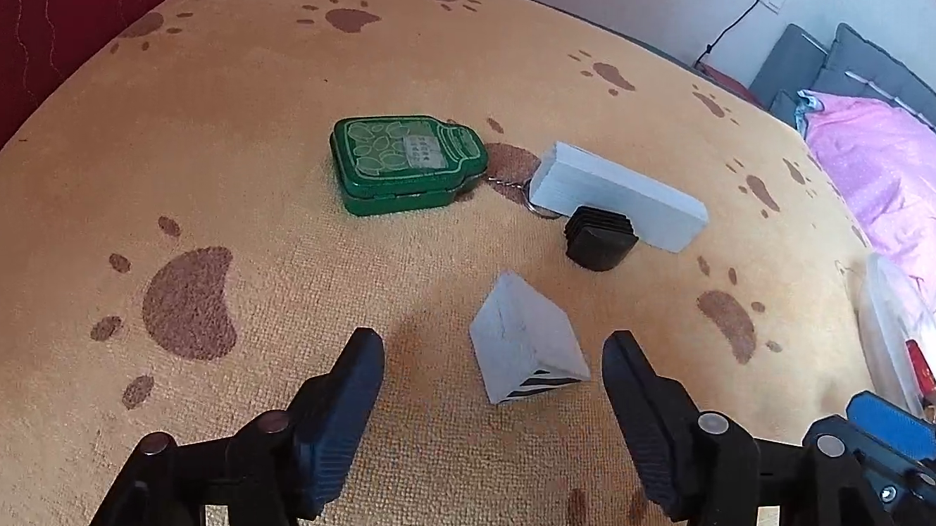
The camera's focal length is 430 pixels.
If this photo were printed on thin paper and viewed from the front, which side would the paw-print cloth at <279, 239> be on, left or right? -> left
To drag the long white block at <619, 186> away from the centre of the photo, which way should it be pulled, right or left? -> right
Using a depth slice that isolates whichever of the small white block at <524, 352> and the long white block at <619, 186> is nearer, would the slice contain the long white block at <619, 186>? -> no
